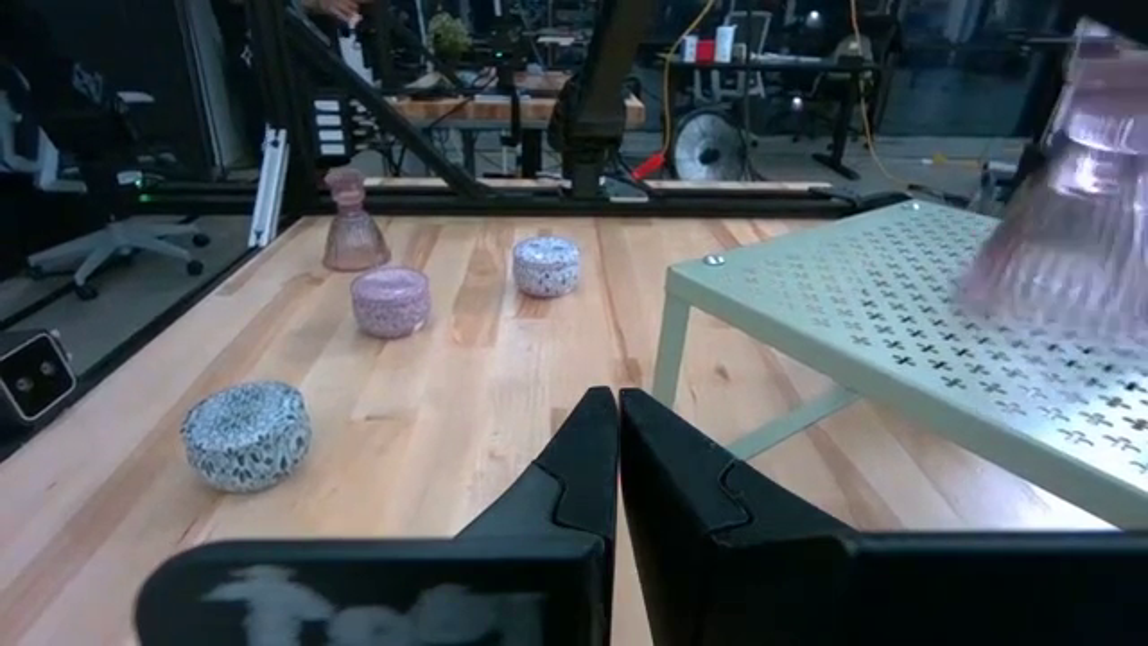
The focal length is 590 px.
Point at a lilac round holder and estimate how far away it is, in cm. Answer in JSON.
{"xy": [391, 288], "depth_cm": 46.1}
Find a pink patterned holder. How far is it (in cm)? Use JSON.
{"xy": [356, 250], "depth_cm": 59.6}
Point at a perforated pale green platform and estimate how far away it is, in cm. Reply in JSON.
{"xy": [834, 293], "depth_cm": 24.0}
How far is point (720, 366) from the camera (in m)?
0.45
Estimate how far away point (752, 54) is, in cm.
373.8
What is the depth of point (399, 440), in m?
0.36
